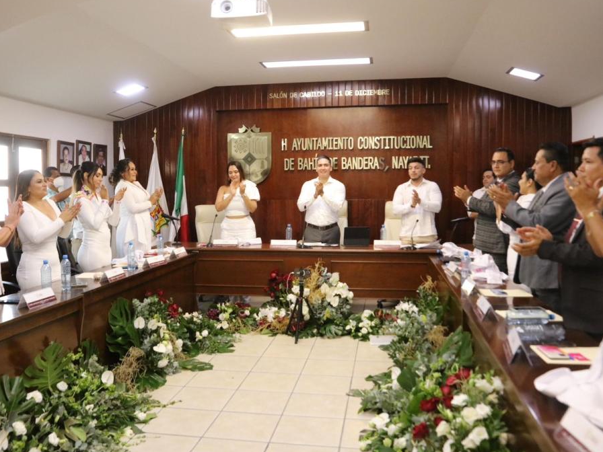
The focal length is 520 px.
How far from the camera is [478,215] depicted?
449cm

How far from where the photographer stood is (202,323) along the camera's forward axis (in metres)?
4.69

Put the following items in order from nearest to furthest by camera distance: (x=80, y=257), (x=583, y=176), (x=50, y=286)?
1. (x=583, y=176)
2. (x=50, y=286)
3. (x=80, y=257)

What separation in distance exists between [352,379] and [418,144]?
449 centimetres

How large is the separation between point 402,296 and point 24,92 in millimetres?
4616

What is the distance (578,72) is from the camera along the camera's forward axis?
536 centimetres

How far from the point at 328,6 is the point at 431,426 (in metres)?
3.71

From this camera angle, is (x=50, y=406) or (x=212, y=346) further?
(x=212, y=346)

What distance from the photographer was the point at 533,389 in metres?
1.58

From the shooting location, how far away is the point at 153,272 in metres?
4.23

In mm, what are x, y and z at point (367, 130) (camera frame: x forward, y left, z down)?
(7524, -951, -1387)

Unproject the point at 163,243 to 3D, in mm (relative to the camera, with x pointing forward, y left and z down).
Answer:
(5191, 1404, 180)

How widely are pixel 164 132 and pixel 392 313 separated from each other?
4778 millimetres

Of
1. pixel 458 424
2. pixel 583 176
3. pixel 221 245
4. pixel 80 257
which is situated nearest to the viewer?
pixel 458 424

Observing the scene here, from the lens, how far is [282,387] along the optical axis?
11.9 feet

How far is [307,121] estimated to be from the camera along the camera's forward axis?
7631mm

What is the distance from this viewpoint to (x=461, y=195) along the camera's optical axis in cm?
434

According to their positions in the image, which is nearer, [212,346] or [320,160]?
[212,346]

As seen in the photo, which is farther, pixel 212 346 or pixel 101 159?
pixel 101 159

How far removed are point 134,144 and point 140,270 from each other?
4490 mm

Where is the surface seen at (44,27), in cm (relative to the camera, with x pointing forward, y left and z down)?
(447, 228, -176)

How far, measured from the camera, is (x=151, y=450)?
271 cm

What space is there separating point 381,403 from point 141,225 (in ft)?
10.9
